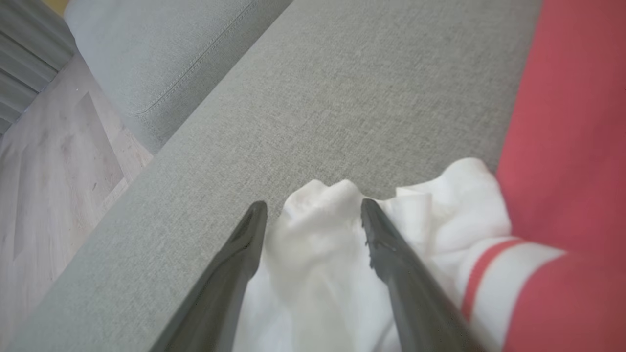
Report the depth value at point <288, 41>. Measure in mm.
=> It's 194 millimetres away.
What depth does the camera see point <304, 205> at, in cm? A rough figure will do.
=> Its depth is about 10 centimetres.
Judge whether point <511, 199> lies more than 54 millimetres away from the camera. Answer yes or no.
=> Yes
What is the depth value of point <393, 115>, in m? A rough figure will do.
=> It's 0.12 metres away.
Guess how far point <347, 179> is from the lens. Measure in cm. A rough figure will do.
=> Its depth is about 11 centimetres.
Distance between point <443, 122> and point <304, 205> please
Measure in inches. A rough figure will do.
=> approx 3 inches
